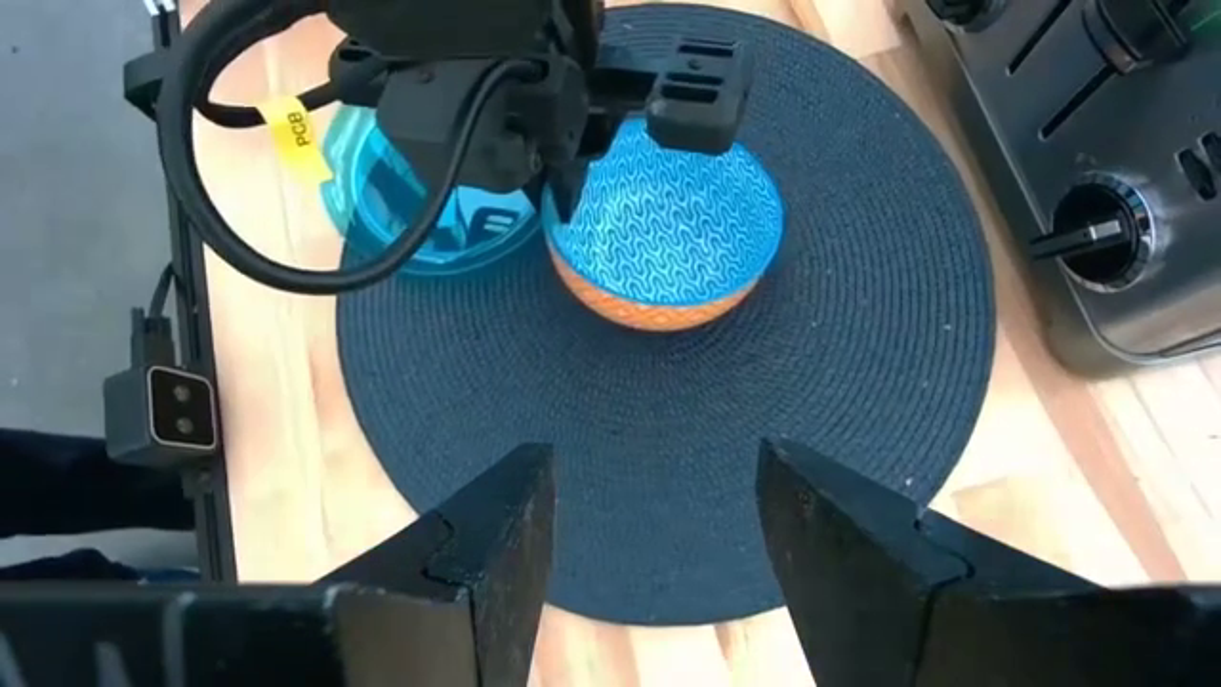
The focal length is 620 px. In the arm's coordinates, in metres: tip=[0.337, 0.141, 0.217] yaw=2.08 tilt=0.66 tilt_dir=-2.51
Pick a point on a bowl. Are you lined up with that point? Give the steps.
Bowl: pixel (666, 233)
Going straight down, the gripper lands at: (668, 507)
Error right in the image ≈ 0.003 m
Error up in the image ≈ 0.130 m
Image right, in the arm's axes = (cos(yaw), sin(yaw)) = (cos(2.08), sin(2.08)) = (-0.487, 0.873)
Image up, in the arm's axes = (-sin(yaw), cos(yaw)) = (-0.873, -0.487)
Move = error right · image right + error up · image up = 0.003 · (-0.487, 0.873) + 0.130 · (-0.873, -0.487) = (-0.115, -0.061) m
New position = tip + move = (0.337, 0.141) + (-0.115, -0.061) = (0.222, 0.080) m
Length of the move = √((-0.115)² + (-0.061)²) = 0.130 m
Lined up (within 0.02 m)? 0.130 ≥ 0.02, so no
